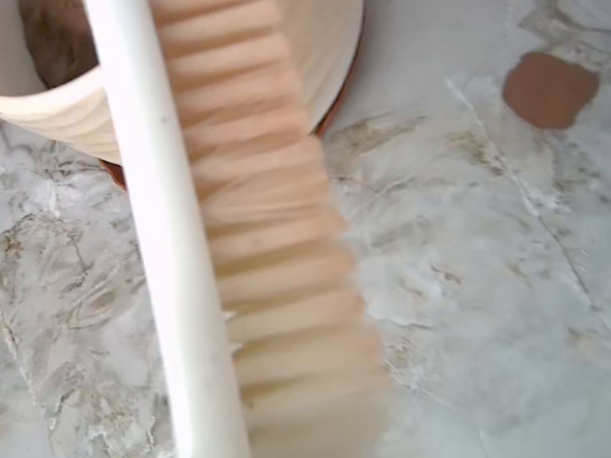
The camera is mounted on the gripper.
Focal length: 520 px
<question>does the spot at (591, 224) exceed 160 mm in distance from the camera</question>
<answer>Yes.</answer>
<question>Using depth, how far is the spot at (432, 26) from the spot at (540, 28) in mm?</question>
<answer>55</answer>
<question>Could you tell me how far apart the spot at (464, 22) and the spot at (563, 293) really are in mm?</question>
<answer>150</answer>
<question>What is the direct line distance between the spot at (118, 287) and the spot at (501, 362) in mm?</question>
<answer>252</answer>
